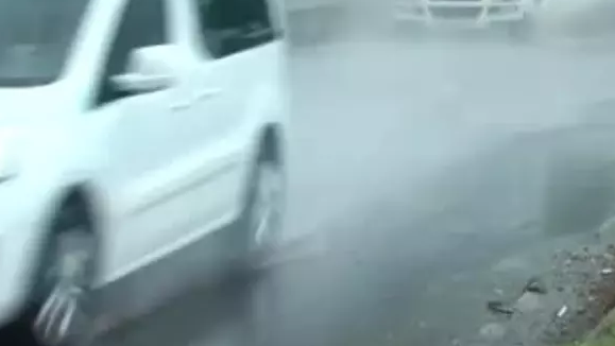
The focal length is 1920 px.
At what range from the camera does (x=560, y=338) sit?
873cm

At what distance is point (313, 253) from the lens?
35.8 ft

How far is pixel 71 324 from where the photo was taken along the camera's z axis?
8168 millimetres

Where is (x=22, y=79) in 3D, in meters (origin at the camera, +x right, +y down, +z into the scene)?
(-1.22, -0.40, 8.28)

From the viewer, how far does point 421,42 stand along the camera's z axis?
29.7m

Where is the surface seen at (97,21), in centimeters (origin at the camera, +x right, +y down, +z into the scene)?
(-93, -67, 860)

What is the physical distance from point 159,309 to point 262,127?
4.80ft

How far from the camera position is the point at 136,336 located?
8.77 meters

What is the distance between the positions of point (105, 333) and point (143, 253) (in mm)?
403

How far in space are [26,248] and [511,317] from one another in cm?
263

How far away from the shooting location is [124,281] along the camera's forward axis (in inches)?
380

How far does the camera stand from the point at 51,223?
309 inches

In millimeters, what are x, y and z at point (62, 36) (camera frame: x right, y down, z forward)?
(-1083, -604, 8553)

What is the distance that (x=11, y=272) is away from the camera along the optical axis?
25.0 ft

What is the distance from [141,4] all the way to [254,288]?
1694mm

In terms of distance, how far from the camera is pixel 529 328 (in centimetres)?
898
